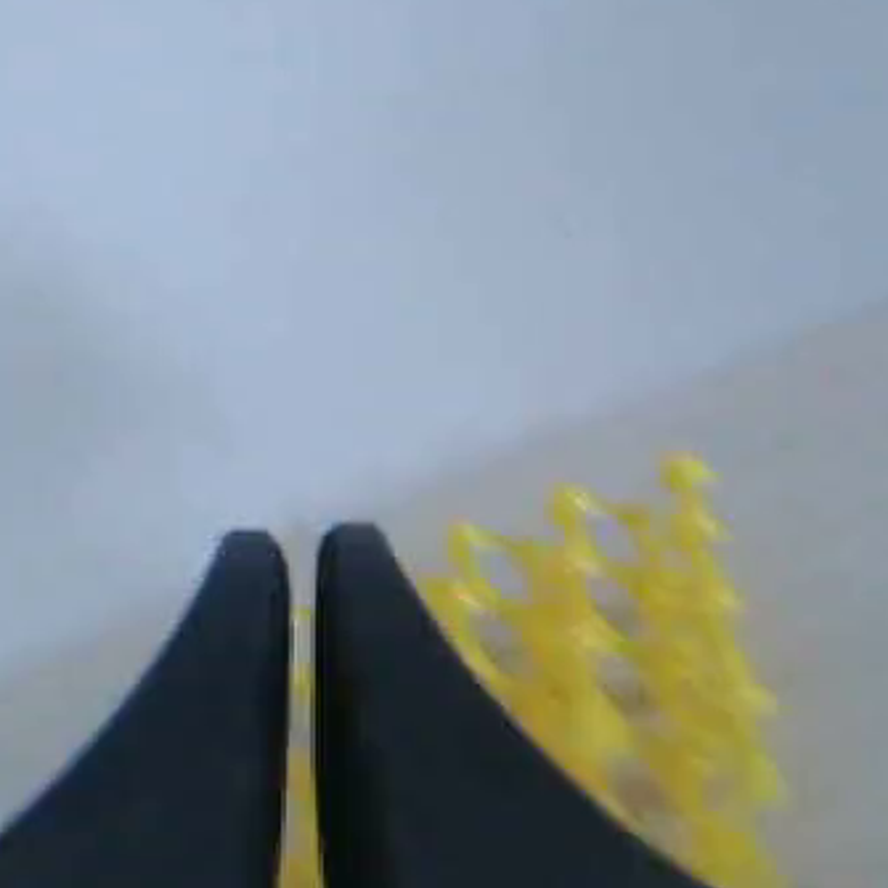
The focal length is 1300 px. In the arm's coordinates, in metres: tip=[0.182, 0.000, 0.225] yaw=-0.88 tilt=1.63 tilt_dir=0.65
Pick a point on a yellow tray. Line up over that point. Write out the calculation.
Yellow tray: pixel (645, 645)
Where the gripper would land: below the image
Error right in the image ≈ 0.024 m
Error up in the image ≈ 0.324 m
Image right, in the arm's axes = (cos(yaw), sin(yaw)) = (cos(-0.88), sin(-0.88)) = (0.637, -0.771)
Image up, in the arm's axes = (-sin(yaw), cos(yaw)) = (0.771, 0.637)
Move = error right * image right + error up * image up = 0.024 * (0.637, -0.771) + 0.324 * (0.771, 0.637) = (0.265, 0.188) m
Goal = tip + move = (0.182, 0.000) + (0.265, 0.188) = (0.447, 0.188) m
Length of the move = sqrt(0.265^2 + 0.188^2) = 0.325 m
Already lined up (within 0.02 m)? 0.325 >= 0.02, so no
